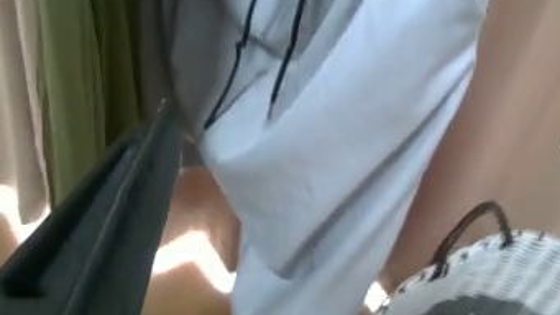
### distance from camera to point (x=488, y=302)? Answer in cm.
88.6 cm

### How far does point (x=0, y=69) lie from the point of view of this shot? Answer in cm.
93.4 cm

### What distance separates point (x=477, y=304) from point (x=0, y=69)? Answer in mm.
896 mm

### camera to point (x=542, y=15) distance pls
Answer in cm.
78.2 cm

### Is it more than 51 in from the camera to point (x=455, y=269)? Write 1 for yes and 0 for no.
0

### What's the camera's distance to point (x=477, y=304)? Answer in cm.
88.8 cm

